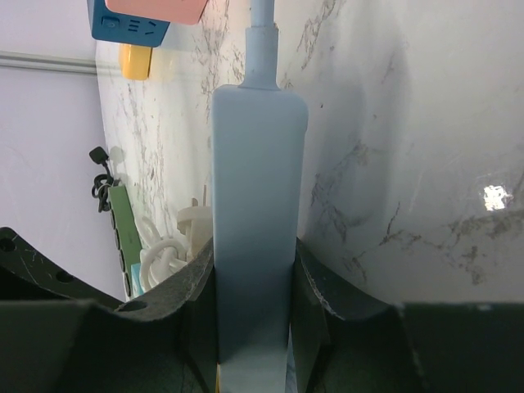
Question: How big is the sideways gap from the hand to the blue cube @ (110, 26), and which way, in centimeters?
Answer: Roughly 12.4 cm to the left.

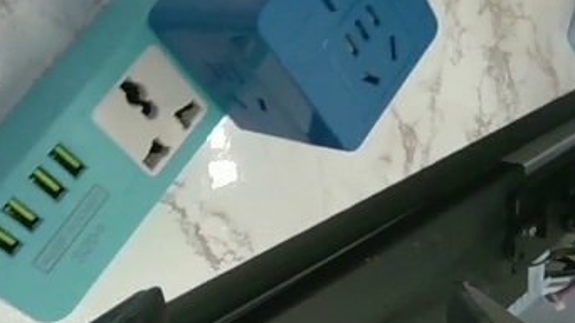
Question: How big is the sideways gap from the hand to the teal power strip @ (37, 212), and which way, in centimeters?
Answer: Roughly 8.4 cm to the left.

